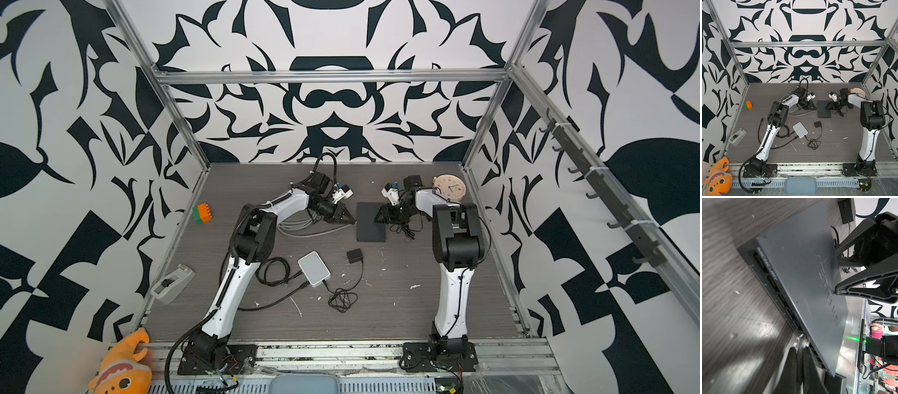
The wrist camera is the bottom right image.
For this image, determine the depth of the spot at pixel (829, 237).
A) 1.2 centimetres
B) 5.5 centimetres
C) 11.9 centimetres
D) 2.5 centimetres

C) 11.9 centimetres

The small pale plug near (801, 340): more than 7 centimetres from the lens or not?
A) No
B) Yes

B) Yes

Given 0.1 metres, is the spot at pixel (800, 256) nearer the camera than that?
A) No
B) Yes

B) Yes

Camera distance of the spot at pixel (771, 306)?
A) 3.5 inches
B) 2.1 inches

A) 3.5 inches

